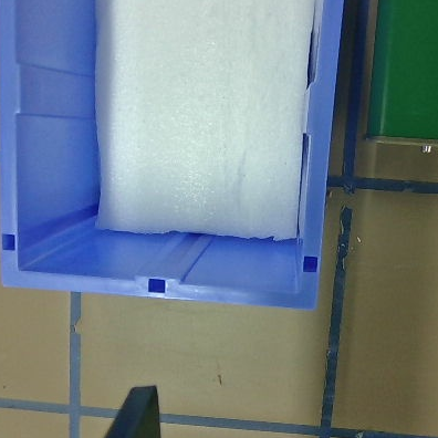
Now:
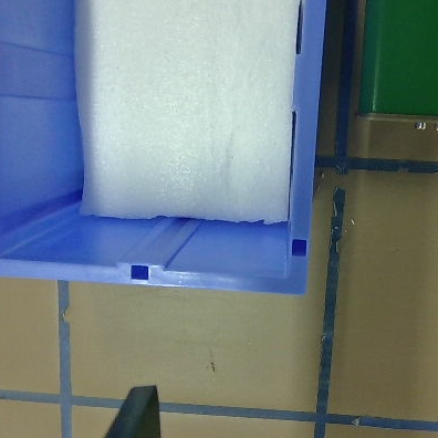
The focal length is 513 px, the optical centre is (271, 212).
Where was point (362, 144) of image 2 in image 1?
[369, 165]
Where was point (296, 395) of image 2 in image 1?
[301, 408]
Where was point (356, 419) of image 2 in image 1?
[360, 434]
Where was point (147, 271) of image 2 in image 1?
[164, 285]
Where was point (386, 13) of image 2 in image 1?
[395, 42]
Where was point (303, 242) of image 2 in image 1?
[314, 259]
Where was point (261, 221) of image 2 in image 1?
[271, 238]
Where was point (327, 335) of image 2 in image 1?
[333, 350]
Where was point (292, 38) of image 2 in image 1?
[304, 63]
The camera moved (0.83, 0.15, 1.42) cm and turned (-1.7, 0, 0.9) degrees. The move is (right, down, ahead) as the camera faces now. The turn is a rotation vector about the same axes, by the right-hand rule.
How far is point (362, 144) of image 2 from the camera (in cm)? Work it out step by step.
Match in image 1: (369, 165)
Lens distortion: small
Corrected for the turn = (369, 165) rotated by (1.7, 0, -0.9) degrees = (368, 148)
Disparity in x = 368 - 362 = 6 px, too small to triangulate
Depth ~ 42.6 cm
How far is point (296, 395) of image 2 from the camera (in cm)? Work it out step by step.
Match in image 1: (301, 408)
Lens distortion: small
Corrected for the turn = (301, 408) rotated by (1.7, 0, -0.9) degrees = (304, 390)
Disparity in x = 304 - 296 = 8 px, too small to triangulate
Depth ~ 47.2 cm
